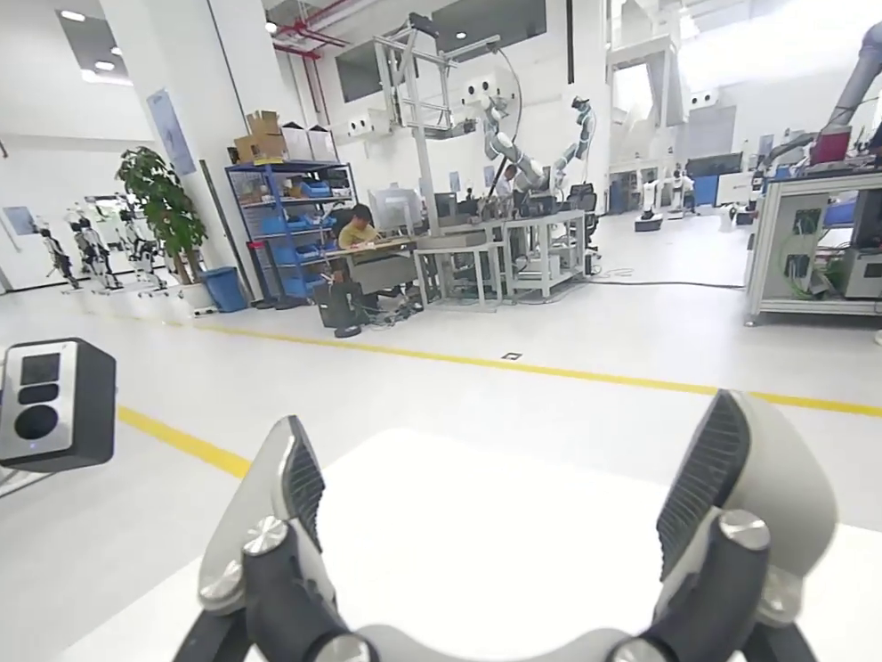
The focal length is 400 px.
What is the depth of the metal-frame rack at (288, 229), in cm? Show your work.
Real size ≈ 159.1 cm
Edges: (289, 160), (300, 299)
Size in pixels = sqrt((300 - 289)^2 + (299 - 160)^2) = 139 px
Depth = focal length * real size / size in pixels = 400 * 159.1 / 139 = 457.8 cm
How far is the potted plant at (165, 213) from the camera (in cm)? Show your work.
Real size ≈ 51.6 cm
Edges: (149, 224), (189, 199)
Size in pixels = sqrt((189 - 149)^2 + (224 - 199)^2) = 47 px
Depth = focal length * real size / size in pixels = 400 * 51.6 / 47 = 439.1 cm
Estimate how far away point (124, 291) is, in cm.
579.5
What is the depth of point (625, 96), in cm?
591.9
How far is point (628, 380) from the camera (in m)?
2.30
